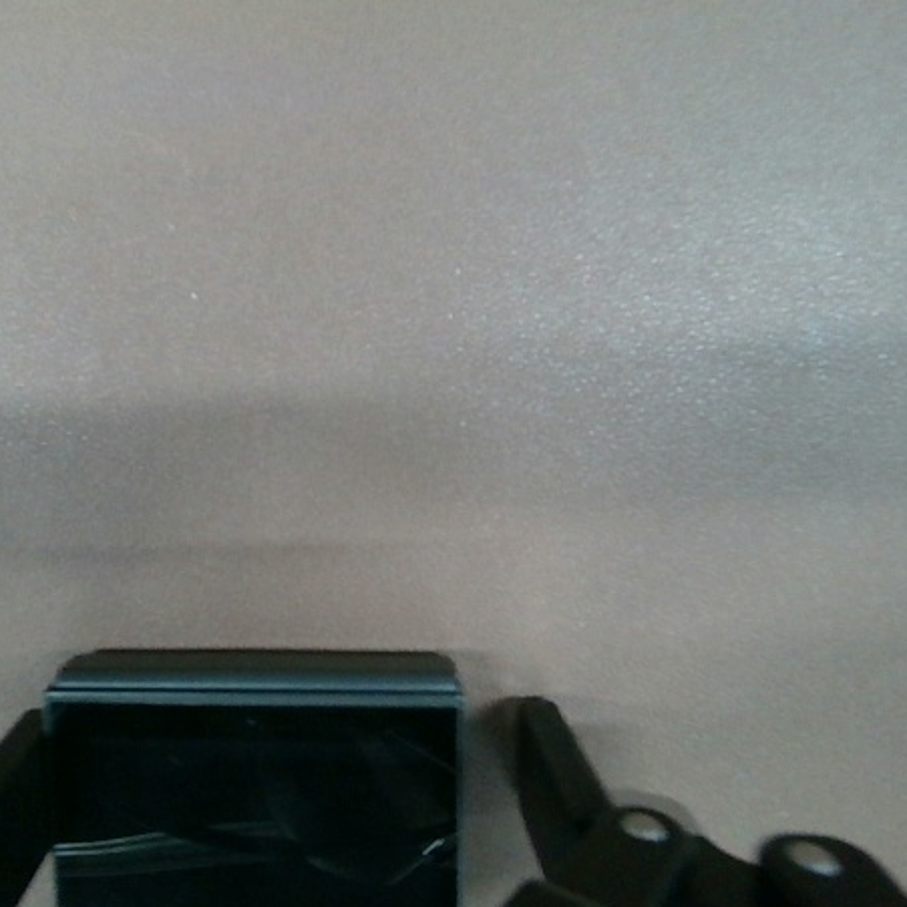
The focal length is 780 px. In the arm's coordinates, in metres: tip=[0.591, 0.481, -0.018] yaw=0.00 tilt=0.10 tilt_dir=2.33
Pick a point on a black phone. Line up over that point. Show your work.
Black phone: at (258, 799)
Going straight down, the gripper lands at: (295, 720)
Error right in the image ≈ -0.002 m
Error up in the image ≈ 0.000 m
Image right, in the arm's axes = (cos(yaw), sin(yaw)) = (cos(0.00), sin(0.00)) = (1.000, 0.000)
Image up, in the arm's axes = (-sin(yaw), cos(yaw)) = (0.000, 1.000)
Move = error right × image right + error up × image up = -0.002 × (1.000, 0.000) + 0.000 × (0.000, 1.000) = (-0.002, 0.000) m
New position = tip + move = (0.591, 0.481) + (-0.002, 0.000) = (0.589, 0.481) m
Length of the move = √((-0.002)² + 0.000²) = 0.002 m
Lined up already (within 0.02 m)? 0.002 < 0.02, so yes
